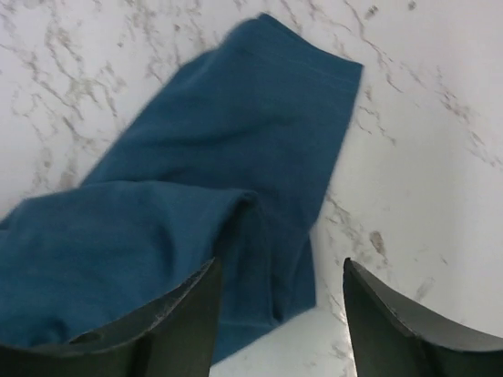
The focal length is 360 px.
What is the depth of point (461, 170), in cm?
21.6
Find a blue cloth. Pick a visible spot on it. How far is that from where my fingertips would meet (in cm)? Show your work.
Where the fingertips would meet: pixel (281, 269), depth ≈ 14.9 cm
Blue cloth: pixel (220, 168), depth ≈ 20.4 cm
Ahead = object depth − fingertip depth = 20.4 − 14.9 = 5.5 cm
Right of the fingertips ≈ -3.6 cm
Down from the fingertips ≈ -5.0 cm
Straight-line distance = √(ahead² + right² + down²) = √(5.5² + (-3.6)² + (-5.0)²) = 8.3 cm
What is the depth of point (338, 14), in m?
0.22
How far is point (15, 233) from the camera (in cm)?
16.1
